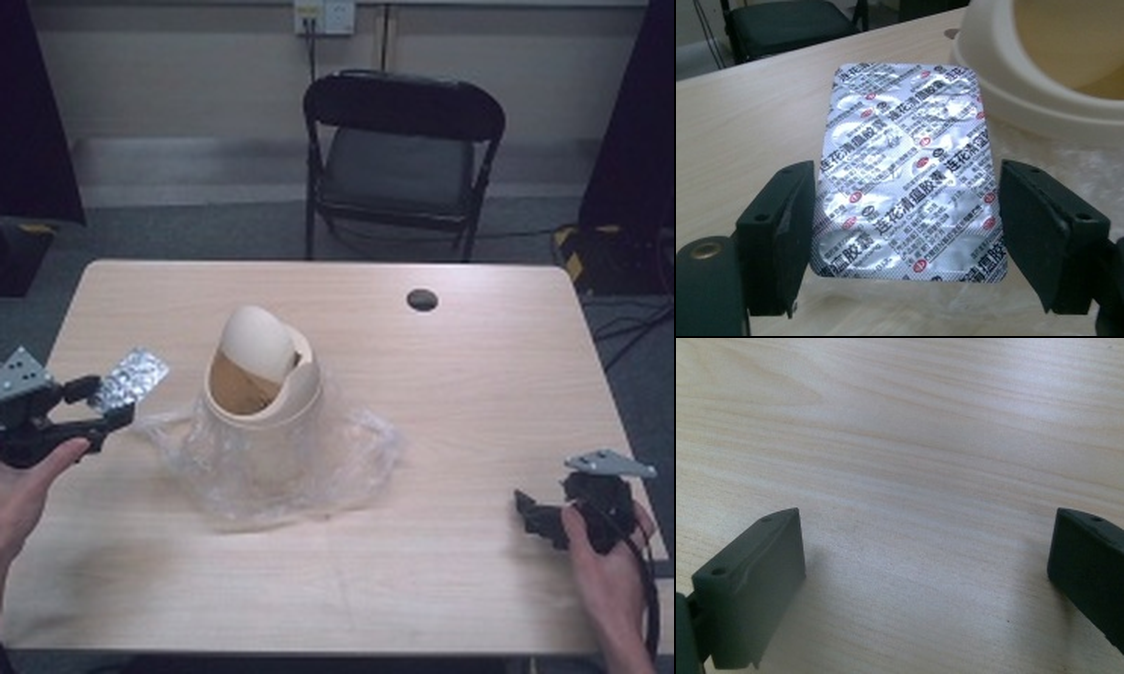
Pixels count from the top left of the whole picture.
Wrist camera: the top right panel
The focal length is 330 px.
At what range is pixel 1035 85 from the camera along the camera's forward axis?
0.159m

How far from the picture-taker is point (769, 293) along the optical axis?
6.9 cm

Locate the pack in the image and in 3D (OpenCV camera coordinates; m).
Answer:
(906, 164), at (0.002, -0.001, 0.100)

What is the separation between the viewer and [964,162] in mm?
102

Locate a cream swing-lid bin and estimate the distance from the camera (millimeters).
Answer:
(1086, 66), 205 millimeters

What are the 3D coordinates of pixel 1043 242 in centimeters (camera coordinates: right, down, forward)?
(3.3, 1.7, 7.8)

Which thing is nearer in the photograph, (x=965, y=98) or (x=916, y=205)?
(x=916, y=205)

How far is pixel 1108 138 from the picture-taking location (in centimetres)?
16.2

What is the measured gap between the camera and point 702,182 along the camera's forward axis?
0.911 feet

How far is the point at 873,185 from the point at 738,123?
0.296 meters

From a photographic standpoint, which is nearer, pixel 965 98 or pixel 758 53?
pixel 965 98

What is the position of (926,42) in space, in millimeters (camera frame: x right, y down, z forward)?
(40, -192, 505)

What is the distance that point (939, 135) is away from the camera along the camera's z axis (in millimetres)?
108

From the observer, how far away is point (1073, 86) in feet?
0.720

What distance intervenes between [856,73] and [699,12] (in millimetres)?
1415

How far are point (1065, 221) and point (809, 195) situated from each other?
6.2cm

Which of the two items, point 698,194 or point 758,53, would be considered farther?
point 758,53

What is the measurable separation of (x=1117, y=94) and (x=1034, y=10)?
8.8cm

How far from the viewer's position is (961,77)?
127 mm
